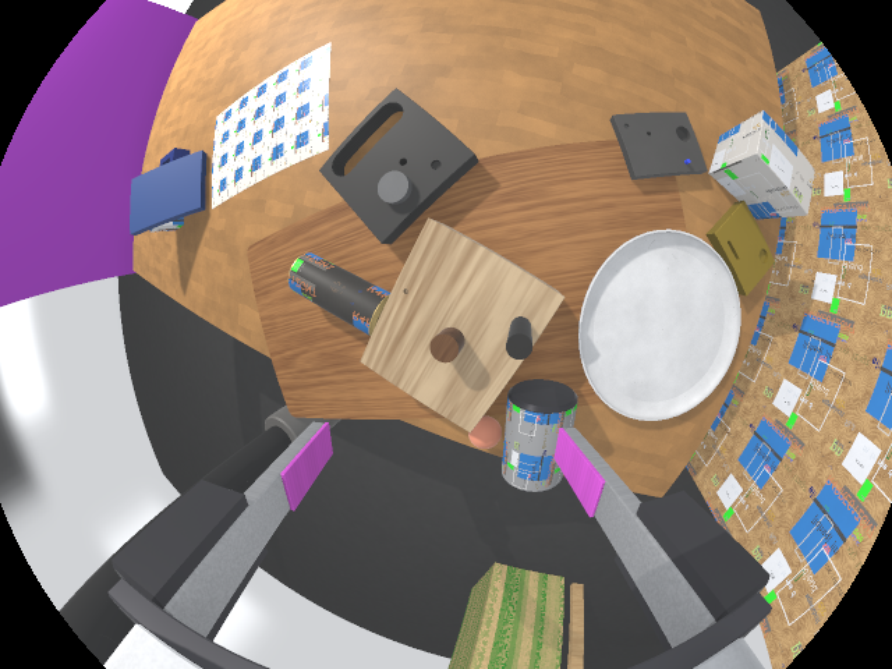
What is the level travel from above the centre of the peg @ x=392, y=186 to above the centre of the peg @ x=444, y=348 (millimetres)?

about 167 mm

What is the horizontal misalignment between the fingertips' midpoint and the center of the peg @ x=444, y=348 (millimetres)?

about 40 mm

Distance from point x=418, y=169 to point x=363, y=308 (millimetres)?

about 158 mm

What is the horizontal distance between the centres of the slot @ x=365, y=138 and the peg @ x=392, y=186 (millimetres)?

about 79 mm

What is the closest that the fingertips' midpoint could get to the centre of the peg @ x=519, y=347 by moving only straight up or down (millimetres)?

about 26 mm

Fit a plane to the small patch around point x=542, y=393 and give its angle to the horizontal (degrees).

about 90°

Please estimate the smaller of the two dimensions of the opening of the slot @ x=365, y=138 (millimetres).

about 33 mm

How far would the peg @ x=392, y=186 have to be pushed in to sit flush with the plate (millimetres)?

about 10 mm

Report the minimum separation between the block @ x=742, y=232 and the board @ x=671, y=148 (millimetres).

about 54 mm

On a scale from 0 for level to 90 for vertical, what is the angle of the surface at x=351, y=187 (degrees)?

about 0°

